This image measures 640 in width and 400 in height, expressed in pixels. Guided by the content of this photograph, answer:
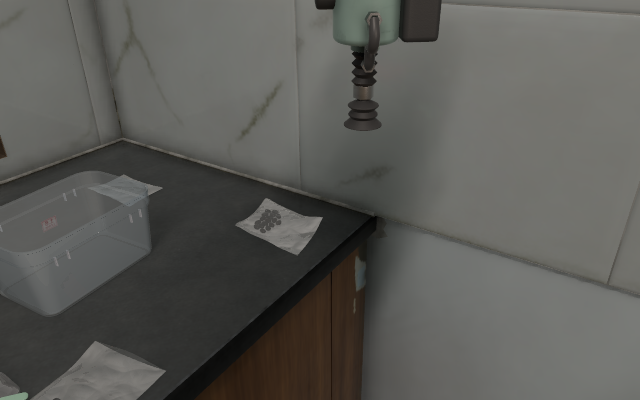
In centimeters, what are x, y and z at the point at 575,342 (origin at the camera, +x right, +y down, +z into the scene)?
(33.7, 18.8, 65.5)

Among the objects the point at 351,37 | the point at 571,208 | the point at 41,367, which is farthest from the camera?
the point at 571,208

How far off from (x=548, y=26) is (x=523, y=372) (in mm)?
480

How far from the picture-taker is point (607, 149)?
533 mm

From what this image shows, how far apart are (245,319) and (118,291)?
167 mm

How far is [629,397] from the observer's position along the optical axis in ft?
2.111

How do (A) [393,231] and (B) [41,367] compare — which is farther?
(A) [393,231]

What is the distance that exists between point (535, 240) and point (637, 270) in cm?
11.1

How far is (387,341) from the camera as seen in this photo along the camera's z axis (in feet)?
2.799

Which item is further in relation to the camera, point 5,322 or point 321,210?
point 321,210

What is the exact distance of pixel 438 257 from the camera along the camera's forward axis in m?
0.724

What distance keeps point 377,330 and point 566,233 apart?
375 millimetres

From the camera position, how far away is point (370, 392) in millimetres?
933

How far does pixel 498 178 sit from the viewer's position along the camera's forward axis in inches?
24.21

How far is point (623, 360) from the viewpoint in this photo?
2.060 ft

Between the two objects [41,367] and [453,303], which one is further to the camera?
[453,303]

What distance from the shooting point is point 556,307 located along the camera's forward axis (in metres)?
0.650

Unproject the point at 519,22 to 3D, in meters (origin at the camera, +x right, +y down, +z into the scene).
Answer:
(0.214, -0.190, 0.532)

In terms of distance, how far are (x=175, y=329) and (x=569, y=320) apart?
0.494 meters

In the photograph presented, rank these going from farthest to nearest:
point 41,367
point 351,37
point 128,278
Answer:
point 128,278
point 41,367
point 351,37

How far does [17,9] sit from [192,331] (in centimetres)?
64.0

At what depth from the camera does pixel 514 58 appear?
549 millimetres

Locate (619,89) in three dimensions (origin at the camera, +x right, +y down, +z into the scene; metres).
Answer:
(0.304, -0.112, 0.505)
